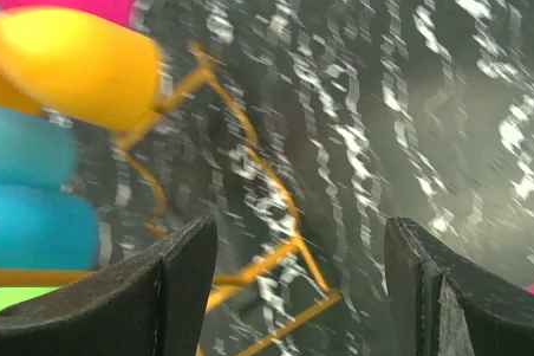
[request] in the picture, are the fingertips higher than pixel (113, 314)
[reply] yes
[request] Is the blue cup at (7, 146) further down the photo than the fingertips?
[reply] no
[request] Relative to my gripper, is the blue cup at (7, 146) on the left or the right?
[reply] left
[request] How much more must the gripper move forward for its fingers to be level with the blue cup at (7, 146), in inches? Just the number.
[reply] 6.5
